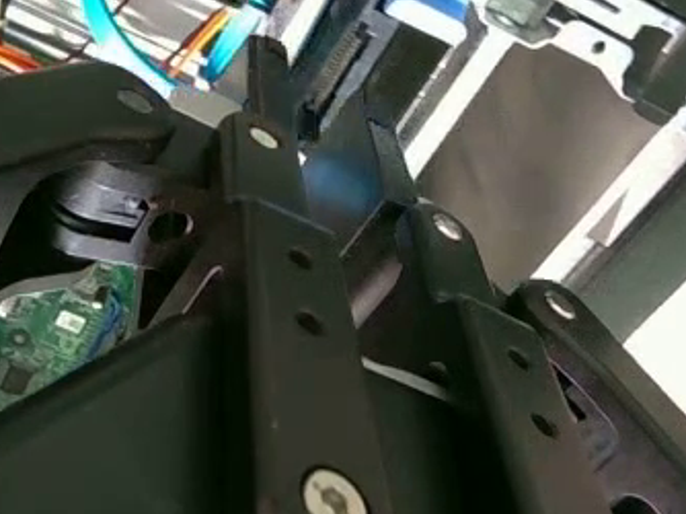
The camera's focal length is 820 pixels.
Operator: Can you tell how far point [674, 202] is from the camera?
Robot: 18.4 cm
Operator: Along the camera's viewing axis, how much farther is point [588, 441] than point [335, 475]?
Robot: 4.5 cm
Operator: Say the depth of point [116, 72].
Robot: 10.9 cm
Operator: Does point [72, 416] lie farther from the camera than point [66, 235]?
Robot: no
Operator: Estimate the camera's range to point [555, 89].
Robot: 27.2 cm
